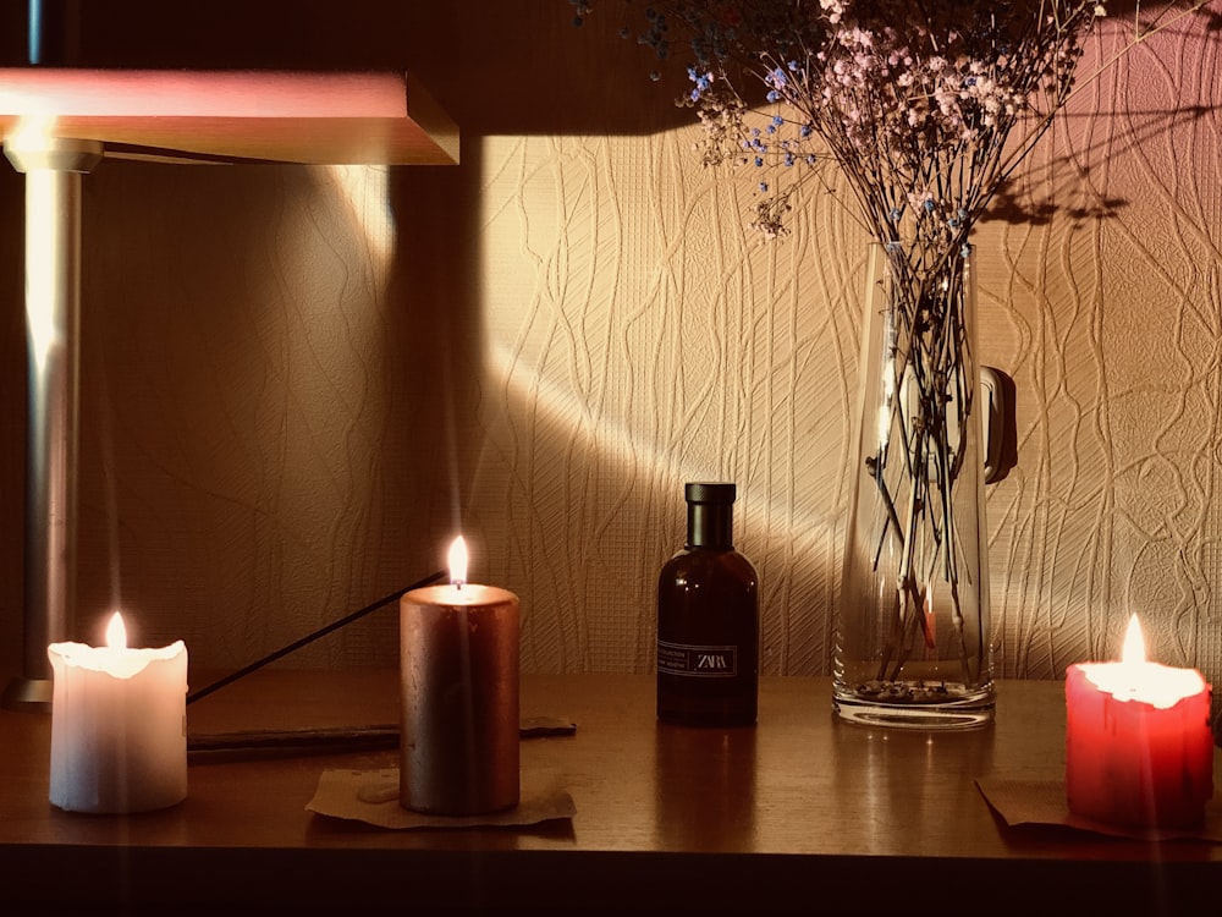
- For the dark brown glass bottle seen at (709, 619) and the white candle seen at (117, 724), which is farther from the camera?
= dark brown glass bottle
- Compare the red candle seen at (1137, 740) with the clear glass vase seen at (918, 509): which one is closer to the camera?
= red candle
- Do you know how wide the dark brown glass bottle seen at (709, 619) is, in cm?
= 6.2
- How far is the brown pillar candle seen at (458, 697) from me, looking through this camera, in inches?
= 41.4
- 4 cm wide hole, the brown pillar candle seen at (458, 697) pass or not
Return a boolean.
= false
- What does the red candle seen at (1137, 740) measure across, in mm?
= 73
